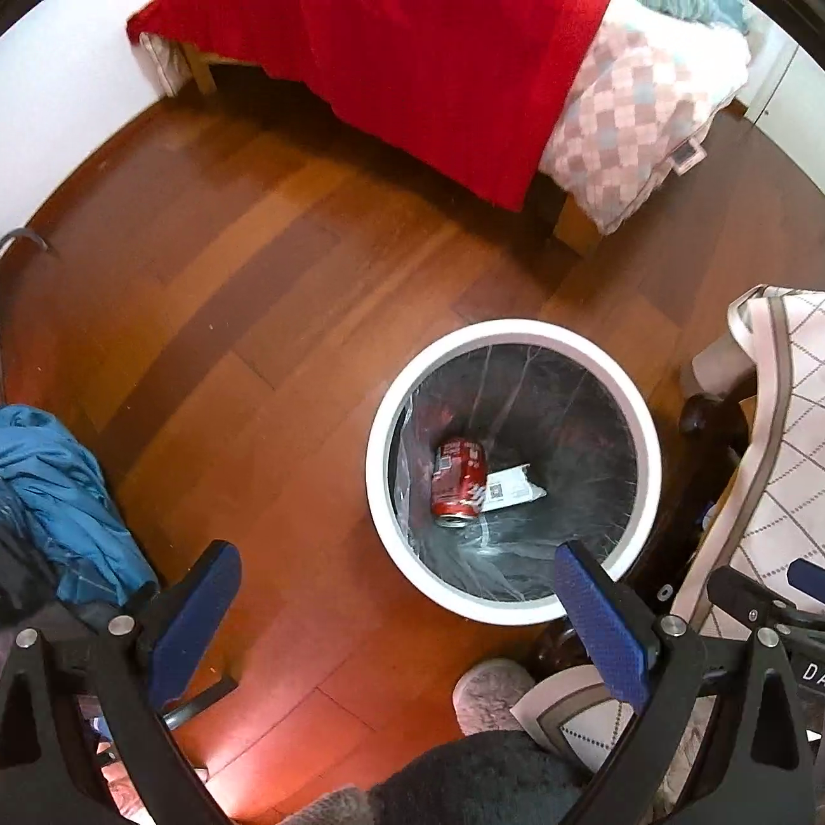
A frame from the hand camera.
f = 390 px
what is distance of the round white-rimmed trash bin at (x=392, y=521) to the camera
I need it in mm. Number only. 278
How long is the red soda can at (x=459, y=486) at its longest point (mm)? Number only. 109
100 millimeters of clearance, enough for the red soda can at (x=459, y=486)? yes
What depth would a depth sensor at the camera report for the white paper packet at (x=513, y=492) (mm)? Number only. 462
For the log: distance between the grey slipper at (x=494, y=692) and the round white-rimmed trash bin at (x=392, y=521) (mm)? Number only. 336
